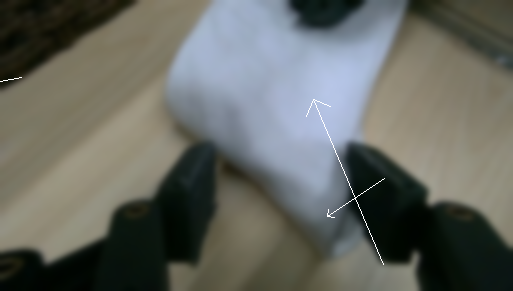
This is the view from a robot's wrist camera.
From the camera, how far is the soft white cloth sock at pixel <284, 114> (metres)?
That's 0.09 metres.

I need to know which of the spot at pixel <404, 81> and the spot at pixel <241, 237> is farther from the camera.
The spot at pixel <404, 81>.

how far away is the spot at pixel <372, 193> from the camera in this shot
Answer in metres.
Somewhere near 0.07 metres.

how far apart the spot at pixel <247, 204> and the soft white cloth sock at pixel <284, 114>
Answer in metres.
approx 0.04 metres

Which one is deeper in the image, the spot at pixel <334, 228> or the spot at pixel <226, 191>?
It's the spot at pixel <226, 191>.

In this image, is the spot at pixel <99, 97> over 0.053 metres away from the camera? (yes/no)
yes

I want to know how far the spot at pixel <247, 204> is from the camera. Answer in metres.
Roughly 0.11 metres from the viewpoint.

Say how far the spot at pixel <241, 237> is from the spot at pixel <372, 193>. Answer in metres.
0.05 metres

